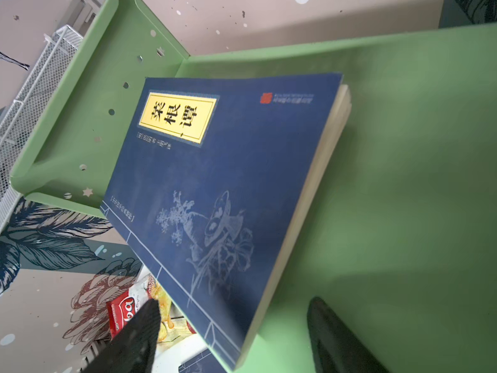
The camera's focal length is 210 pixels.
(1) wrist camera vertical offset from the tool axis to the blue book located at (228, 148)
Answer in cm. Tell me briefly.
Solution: Should be 5.0 cm up.
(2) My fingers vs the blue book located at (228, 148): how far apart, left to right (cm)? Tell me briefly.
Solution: 0.5 cm left, more or less.
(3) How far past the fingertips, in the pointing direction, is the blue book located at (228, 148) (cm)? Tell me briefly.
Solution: Roughly 6.2 cm ahead of the tips.
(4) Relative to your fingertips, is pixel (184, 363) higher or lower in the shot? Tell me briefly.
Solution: Pixel (184, 363) is lower in the shot.
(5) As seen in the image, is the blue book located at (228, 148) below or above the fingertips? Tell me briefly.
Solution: In the image, the blue book located at (228, 148) is above the fingertips.
